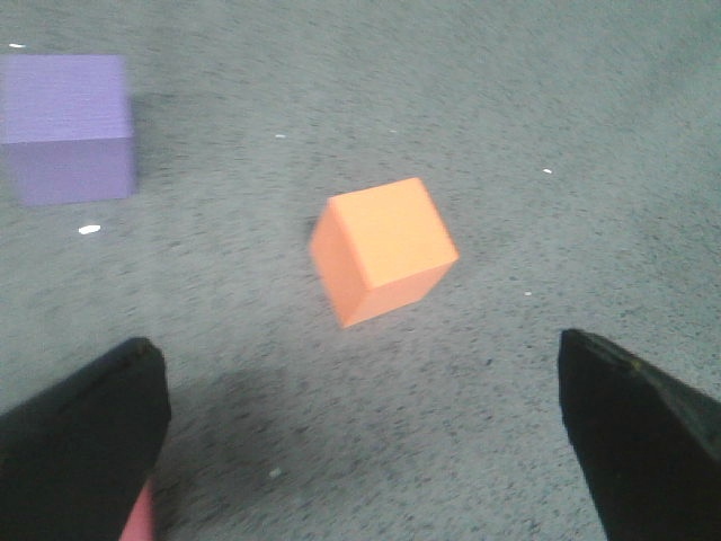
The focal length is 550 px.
**Question:** Which direction should a lid resting on the orange cube at pixel (381, 245) be shifted in the image to cover the purple cube at pixel (69, 129) instead, right or left? Format: JSON
**Answer:** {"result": "left"}

**Question:** If something were placed exactly halfway between the orange cube at pixel (381, 245) and the purple cube at pixel (69, 129), would it appear to the left of the orange cube at pixel (381, 245)? Format: JSON
**Answer:** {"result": "yes"}

